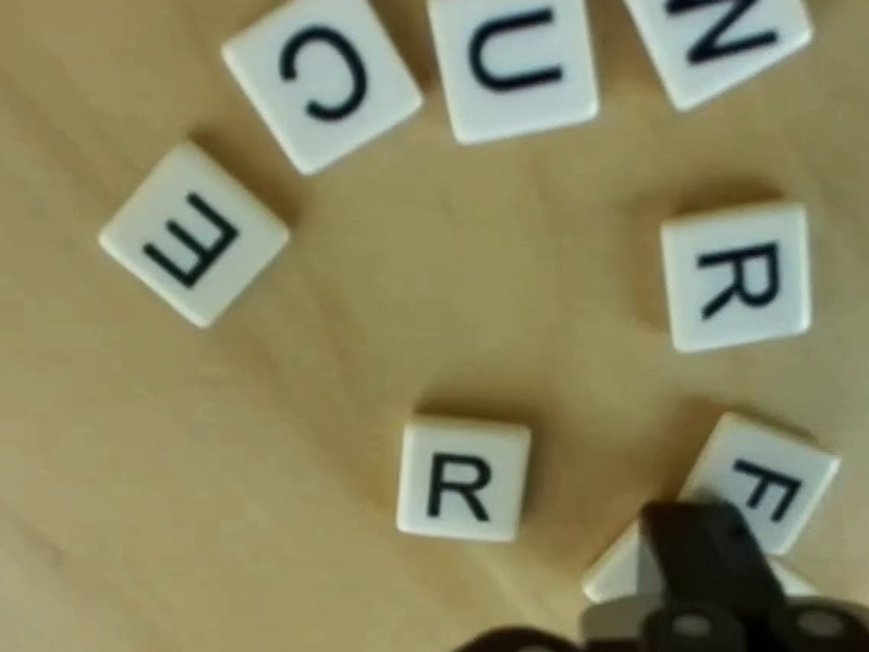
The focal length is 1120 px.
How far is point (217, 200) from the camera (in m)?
0.145
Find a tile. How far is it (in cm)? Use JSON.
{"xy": [315, 61], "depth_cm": 13.8}
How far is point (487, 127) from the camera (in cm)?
14.2
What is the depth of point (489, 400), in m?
0.164
